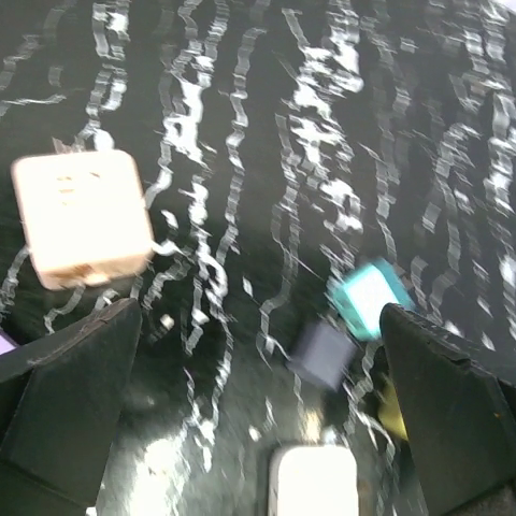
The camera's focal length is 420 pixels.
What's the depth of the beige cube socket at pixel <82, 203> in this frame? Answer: Around 8.1 in.
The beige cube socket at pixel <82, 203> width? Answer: It measures about 2.3 in.
